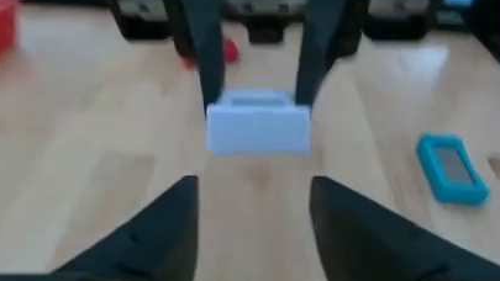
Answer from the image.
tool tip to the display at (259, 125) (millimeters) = 29
